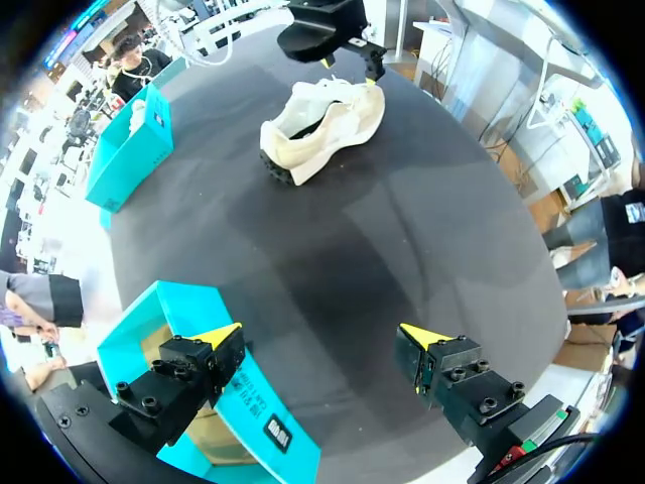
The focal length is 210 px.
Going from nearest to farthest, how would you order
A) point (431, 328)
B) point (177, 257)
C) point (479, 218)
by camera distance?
1. point (431, 328)
2. point (479, 218)
3. point (177, 257)

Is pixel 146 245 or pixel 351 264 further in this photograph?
pixel 146 245

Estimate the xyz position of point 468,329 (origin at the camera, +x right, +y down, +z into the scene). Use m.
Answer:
(0.255, 0.142, 0.285)

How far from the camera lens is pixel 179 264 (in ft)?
1.190

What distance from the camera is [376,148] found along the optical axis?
0.371 metres

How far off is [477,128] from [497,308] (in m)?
0.713

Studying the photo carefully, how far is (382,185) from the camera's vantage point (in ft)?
1.161

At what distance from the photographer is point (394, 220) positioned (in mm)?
338

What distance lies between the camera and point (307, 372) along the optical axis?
0.984 feet

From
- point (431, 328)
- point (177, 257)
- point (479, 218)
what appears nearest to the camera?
point (431, 328)

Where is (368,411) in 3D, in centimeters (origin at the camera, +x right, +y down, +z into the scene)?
(8.0, 27.7, 27.3)

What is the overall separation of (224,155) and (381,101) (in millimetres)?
350

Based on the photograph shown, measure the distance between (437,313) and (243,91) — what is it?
0.708 m

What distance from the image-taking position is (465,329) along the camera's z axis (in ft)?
0.938

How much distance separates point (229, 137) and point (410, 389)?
2.067 ft

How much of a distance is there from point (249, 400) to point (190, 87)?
95.5 centimetres

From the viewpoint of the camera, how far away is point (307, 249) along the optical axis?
34.3cm

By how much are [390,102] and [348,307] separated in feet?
1.493

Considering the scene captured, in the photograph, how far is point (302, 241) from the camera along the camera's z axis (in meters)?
0.346

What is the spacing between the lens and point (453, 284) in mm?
305

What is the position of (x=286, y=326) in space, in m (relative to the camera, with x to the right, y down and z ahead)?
(-0.054, 0.126, 0.320)

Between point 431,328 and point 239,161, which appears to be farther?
point 239,161

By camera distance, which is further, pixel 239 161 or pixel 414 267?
pixel 239 161
